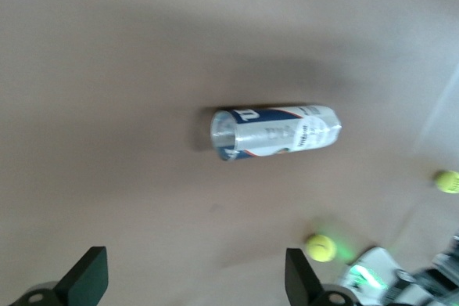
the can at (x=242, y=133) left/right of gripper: right
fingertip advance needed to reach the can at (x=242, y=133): 0.268 m
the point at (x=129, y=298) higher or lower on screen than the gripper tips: lower
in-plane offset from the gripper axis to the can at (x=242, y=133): right: 0.049 m, up: 0.063 m
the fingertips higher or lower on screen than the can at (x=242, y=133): lower
